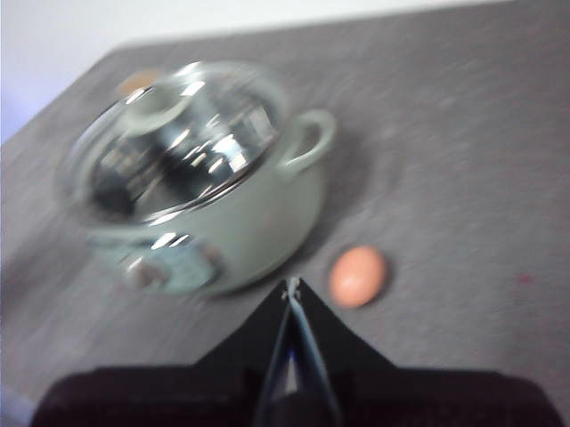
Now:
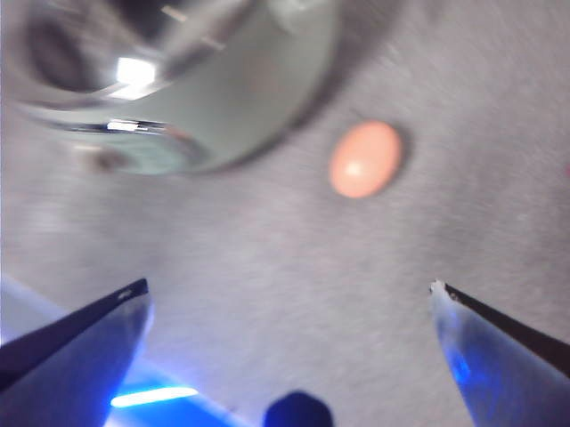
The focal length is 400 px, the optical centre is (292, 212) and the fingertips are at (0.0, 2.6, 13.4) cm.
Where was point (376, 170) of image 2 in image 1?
[367, 285]
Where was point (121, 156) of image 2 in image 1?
[162, 269]
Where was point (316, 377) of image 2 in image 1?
out of view
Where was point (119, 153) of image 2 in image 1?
[161, 266]
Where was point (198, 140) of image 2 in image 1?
[224, 256]
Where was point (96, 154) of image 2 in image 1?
[141, 267]
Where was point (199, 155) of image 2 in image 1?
[222, 272]
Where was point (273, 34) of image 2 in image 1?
[277, 184]
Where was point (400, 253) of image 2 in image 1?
[398, 353]
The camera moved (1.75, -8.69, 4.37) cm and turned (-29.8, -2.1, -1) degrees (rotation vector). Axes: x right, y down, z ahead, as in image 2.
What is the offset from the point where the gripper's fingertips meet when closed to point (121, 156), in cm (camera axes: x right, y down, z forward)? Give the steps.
Match in image 1: (162, 269)
Lens distortion: small
Without the rotation = (162, 269) rotated by (29.8, 2.1, 1) degrees = (171, 51)
Parallax in y = 51 - 156 = -105 px
Pixels from centre = 51 - 212 = -161 px
Depth = (focal length * move down - pixels from centre * move ahead) / parallax = (400 * (-8.69) - (-161) * 4.37) / (-105) = (-3476 - (-703.57)) / (-105) = -2772.43 / (-105) = 26.4 cm
Right of the camera = (x - centre x) * depth / focal length = (121 - 292) * 26.4 / 400 = -11.3 cm
Down from the camera = (y - centre y) * depth / focal length = (156 - 212) * 26.4 / 400 = -3.7 cm
Offset = (right, down, depth) - fingertips = (-11.3, -3.7, 26.4) - (0.0, 2.6, 13.4) = (-11.3, -6.3, 13.0) cm
Between the fingers? no
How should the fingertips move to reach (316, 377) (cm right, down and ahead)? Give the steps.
Match in image 1: out of view, so can't triangulate
Depth ≈ 29.0 cm
Right of the camera = (x - centre x) * depth / focal length = (316 - 292) * 29.0 / 400 = 1.7 cm
Down from the camera = (y - centre y) * depth / focal length = (377 - 212) * 29.0 / 400 = 12.0 cm
Offset = (right, down, depth) - fingertips = (1.7, 12.0, 29.0) - (0.0, 2.6, 13.4) = (1.7, 9.4, 15.6) cm
Between the fingers? no
